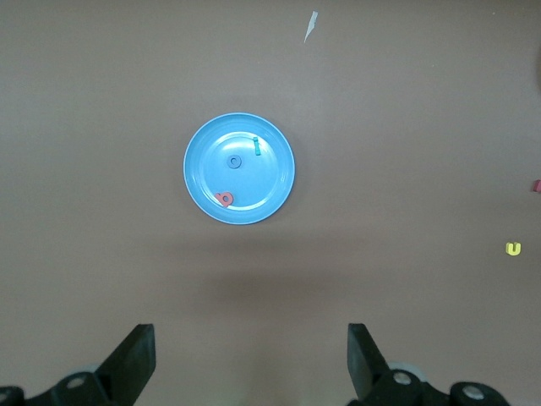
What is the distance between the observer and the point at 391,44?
1.884ft

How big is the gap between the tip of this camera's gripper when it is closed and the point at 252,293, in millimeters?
482

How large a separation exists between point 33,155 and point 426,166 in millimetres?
728

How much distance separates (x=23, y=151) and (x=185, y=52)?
1.155ft

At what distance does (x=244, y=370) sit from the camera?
65.3cm

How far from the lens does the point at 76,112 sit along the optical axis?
591 millimetres

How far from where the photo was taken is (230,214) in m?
0.60

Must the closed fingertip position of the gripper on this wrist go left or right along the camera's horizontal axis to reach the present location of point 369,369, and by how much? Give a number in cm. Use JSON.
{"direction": "right", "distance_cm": 4.4}

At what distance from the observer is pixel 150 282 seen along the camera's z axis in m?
0.63

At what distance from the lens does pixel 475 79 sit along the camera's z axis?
1.910ft

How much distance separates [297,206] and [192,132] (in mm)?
235

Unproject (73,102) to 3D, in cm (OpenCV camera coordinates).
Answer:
(-36.3, -18.8, 58.9)

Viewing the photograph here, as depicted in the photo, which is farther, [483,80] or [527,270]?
[527,270]

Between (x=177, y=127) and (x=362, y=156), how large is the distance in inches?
13.41

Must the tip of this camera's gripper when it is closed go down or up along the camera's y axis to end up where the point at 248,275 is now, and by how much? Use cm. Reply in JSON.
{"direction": "down", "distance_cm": 6.9}

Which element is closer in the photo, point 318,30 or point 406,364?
point 318,30

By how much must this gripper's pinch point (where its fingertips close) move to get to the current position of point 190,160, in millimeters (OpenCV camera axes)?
(-137, -145, 422)

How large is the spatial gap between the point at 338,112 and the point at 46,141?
21.21 inches

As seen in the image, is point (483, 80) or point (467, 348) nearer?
point (483, 80)

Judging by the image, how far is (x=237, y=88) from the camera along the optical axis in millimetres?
586

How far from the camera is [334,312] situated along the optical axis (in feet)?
2.09

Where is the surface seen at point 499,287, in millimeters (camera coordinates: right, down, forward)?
(440, 157, 632)

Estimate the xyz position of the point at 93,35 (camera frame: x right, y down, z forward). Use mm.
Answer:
(-318, -303, 574)

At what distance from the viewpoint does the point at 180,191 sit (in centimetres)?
60.9

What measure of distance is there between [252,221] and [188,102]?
0.24m
